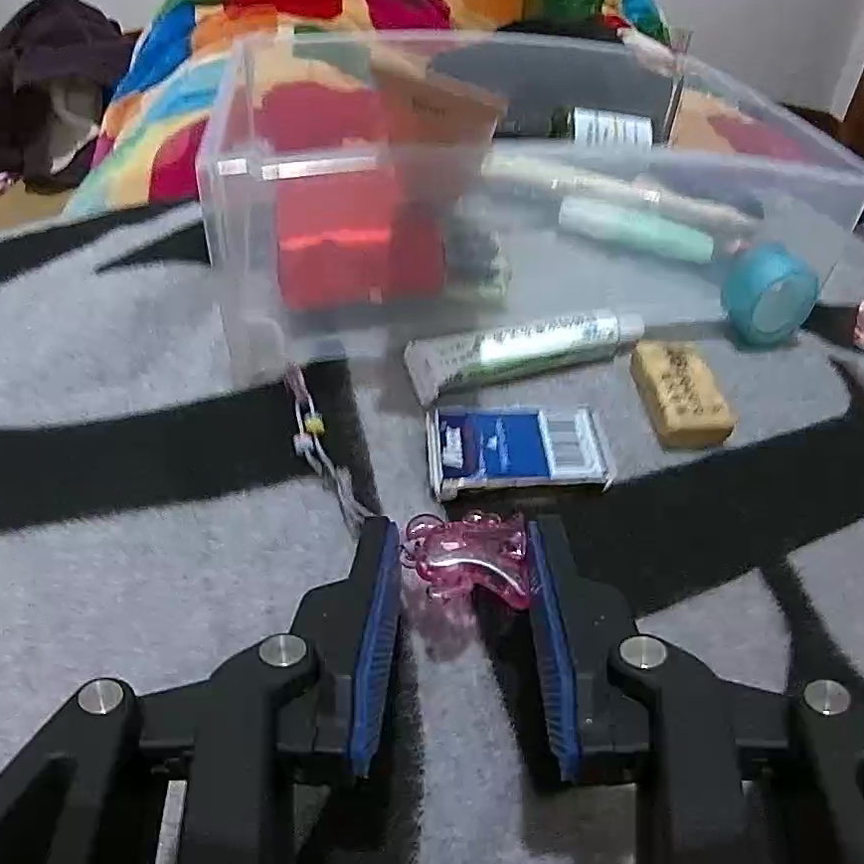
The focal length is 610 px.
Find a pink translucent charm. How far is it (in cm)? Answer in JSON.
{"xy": [465, 562], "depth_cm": 12.1}
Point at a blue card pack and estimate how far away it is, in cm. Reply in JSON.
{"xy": [520, 447], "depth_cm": 16.9}
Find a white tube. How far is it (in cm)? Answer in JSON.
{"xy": [525, 343], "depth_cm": 19.7}
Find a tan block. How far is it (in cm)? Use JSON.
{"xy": [681, 393], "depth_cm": 18.7}
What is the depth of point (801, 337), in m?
0.238
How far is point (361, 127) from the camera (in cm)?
29.2
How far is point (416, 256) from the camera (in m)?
0.177
